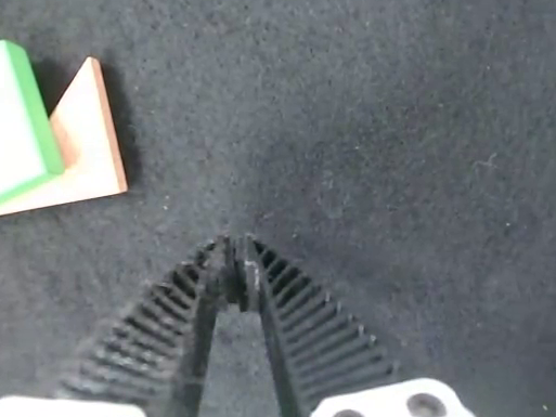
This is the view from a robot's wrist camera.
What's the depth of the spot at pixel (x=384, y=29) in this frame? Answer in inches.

4.9 in.

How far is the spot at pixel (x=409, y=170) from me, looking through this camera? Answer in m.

0.130 m.

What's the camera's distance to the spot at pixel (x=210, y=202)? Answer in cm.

13.2 cm.

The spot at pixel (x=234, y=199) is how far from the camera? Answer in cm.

13.2 cm.

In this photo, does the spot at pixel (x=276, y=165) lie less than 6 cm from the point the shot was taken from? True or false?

False.

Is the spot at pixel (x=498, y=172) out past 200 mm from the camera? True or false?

False.

